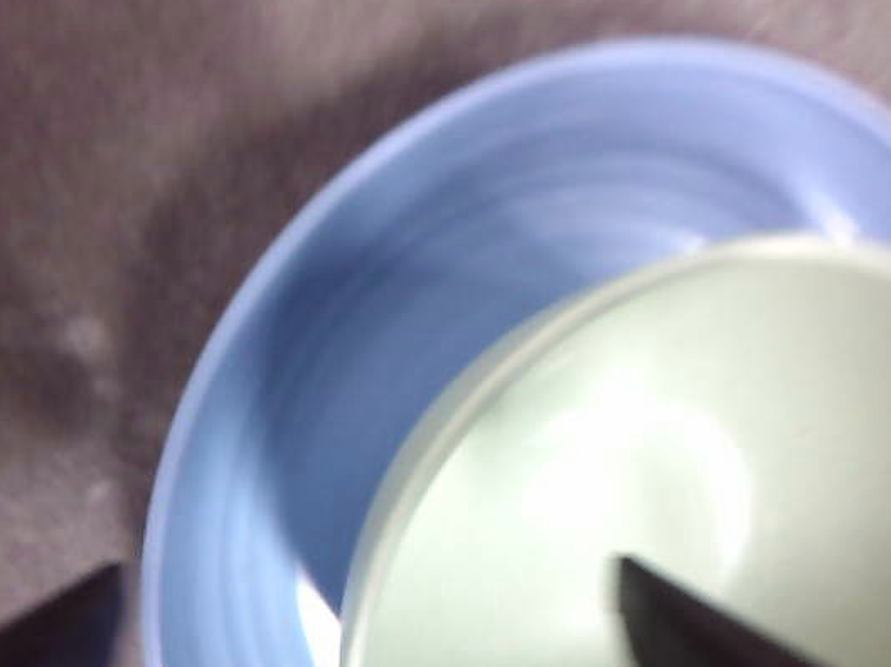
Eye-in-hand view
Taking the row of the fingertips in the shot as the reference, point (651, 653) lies below it.
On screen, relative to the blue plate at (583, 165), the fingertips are lower.
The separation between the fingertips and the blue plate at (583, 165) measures 3.6 in.
